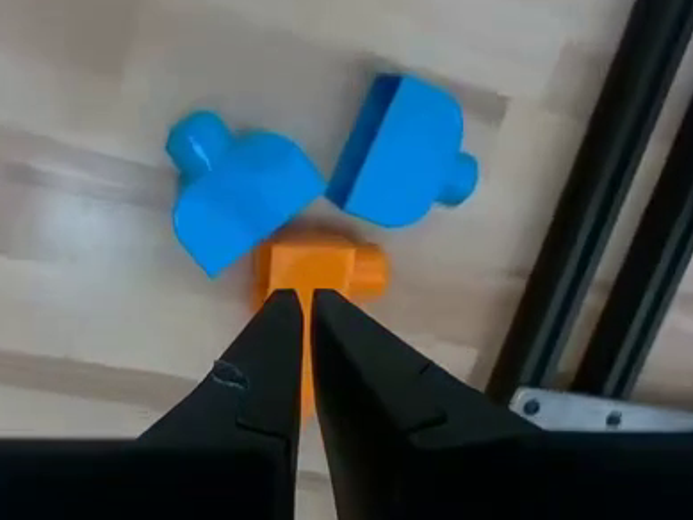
Using screen coordinates where y increases downward, is the dy needed to move a cursor from the orange block at (309, 260) to the blue block at (250, 177) positive or negative?
A) negative
B) positive

A) negative

To drag a selection box from the center of the orange block at (309, 260) to the center of the blue block at (250, 177) in top-origin pixel coordinates, would the y displacement be negative or positive?
A) negative
B) positive

A) negative

